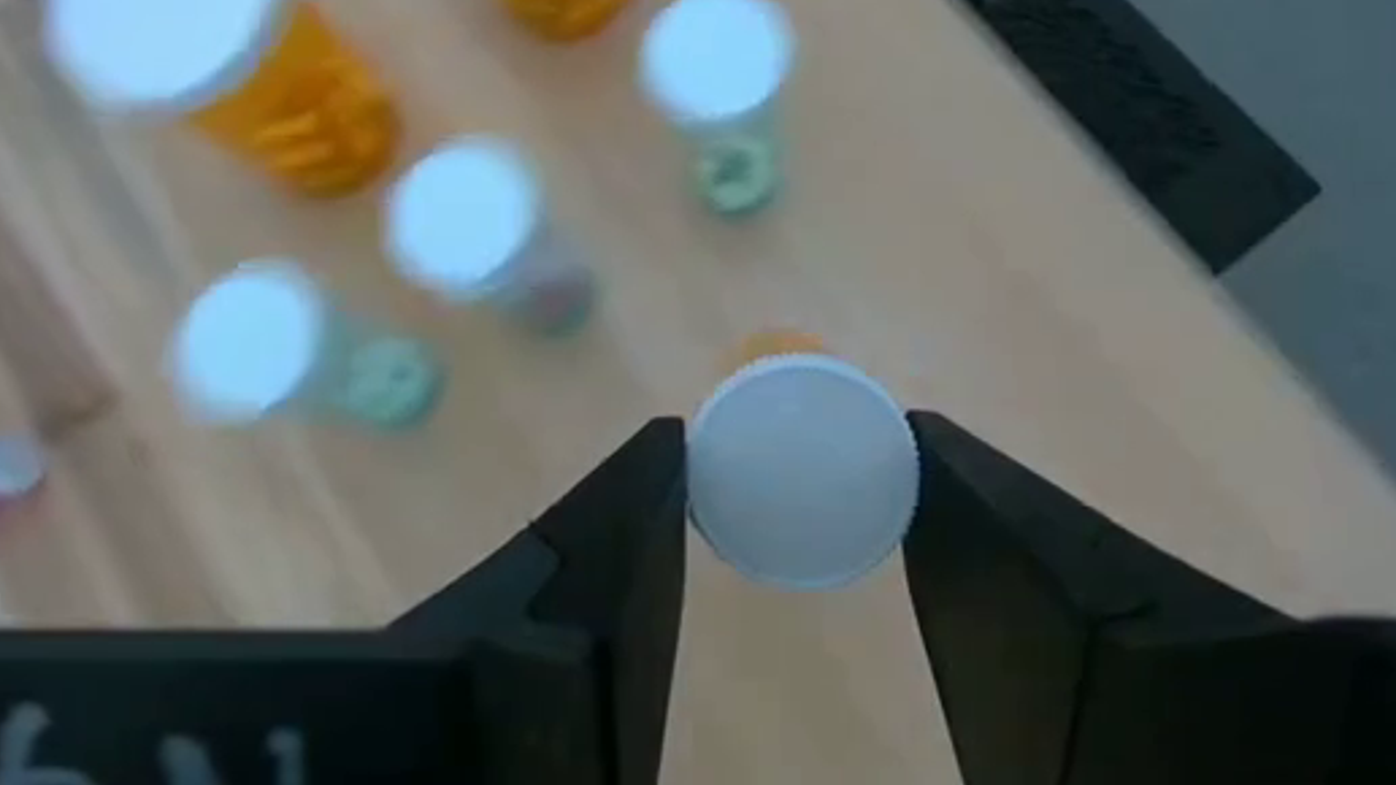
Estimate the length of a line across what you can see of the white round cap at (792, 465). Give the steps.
Real size ≈ 2.6 cm
Edges: (703, 401), (899, 541)
Size in pixels = √((899 - 703)² + (541 - 401)²) = 241 px
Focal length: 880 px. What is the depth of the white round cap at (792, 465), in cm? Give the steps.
Distance from the camera = focal length × real size / size in pixels = 880 × 2.6 / 241 = 9.5 cm
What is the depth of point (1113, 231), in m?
0.204
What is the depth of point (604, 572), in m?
0.067
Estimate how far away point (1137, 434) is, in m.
0.194
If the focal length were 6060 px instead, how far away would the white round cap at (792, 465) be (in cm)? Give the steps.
Distance from the camera = focal length × real size / size in pixels = 6060 × 2.6 / 241 = 65.4 cm
